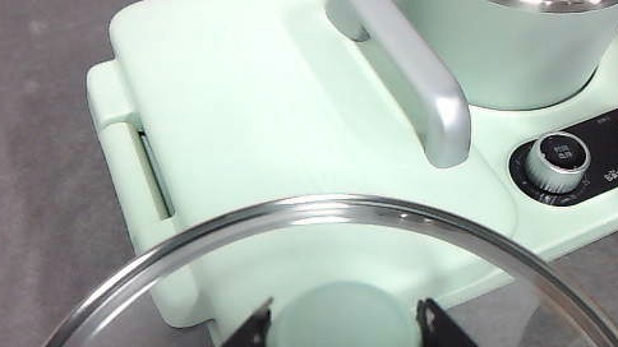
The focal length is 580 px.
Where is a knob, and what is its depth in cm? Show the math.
Location: (558, 158)
Endpoints: (543, 190), (571, 134)
Apparent span = √((571 - 543)² + (190 - 134)²) = 63 px
Real span ≈ 3.9 cm
Distance from the camera = focal length · real span / apparent span = 580 · 3.9 / 63 = 35.9 cm
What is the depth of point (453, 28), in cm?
34.9
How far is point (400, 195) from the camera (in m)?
0.30
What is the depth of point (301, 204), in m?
0.19
